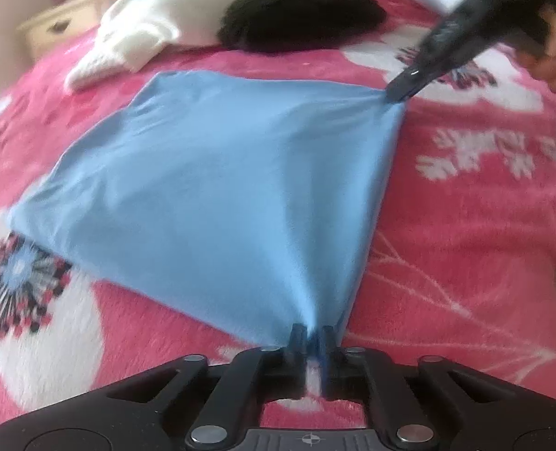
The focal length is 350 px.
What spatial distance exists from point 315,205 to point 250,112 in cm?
12.2

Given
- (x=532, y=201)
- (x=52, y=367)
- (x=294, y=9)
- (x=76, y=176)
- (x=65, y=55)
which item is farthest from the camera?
(x=65, y=55)

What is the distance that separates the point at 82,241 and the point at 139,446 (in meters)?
0.200

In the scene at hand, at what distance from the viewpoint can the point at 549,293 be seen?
17.7cm

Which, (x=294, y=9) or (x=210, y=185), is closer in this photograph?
(x=210, y=185)

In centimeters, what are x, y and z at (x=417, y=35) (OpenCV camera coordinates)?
(19.7, -28.8, 43.3)

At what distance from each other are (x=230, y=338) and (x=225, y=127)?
174 millimetres

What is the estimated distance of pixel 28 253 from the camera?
9.21 inches

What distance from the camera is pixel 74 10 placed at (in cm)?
95.1

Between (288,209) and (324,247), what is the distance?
0.111ft

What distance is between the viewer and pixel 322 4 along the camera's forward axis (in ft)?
1.311

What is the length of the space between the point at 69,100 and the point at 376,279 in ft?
1.624

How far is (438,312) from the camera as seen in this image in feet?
0.566

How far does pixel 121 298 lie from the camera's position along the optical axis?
19.7cm

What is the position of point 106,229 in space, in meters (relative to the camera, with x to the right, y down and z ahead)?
(-0.119, 0.001, 0.221)

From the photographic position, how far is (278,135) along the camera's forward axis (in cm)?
25.5

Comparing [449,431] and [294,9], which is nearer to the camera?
[449,431]

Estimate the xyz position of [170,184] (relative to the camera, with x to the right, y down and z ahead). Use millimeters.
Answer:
(-78, -30, 242)

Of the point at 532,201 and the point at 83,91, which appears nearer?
the point at 532,201

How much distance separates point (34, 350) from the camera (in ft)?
0.583

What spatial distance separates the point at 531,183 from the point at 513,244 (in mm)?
77

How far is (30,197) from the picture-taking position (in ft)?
0.821

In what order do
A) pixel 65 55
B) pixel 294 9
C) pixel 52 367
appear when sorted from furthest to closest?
pixel 65 55 → pixel 294 9 → pixel 52 367
